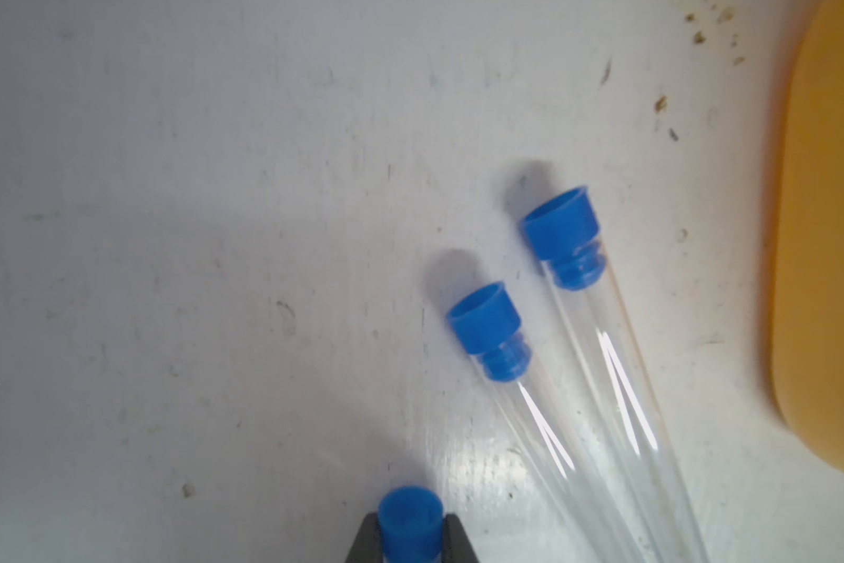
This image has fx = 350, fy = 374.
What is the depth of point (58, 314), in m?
0.08
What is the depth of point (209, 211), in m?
0.08
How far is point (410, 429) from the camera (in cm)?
9.8
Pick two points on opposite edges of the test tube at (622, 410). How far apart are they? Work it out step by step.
True span ~ 1.9 cm
Opposite edges: (598, 419), (656, 400)
Span in pixels = sqrt((656 - 598)**2 + (419 - 400)**2) = 61 px
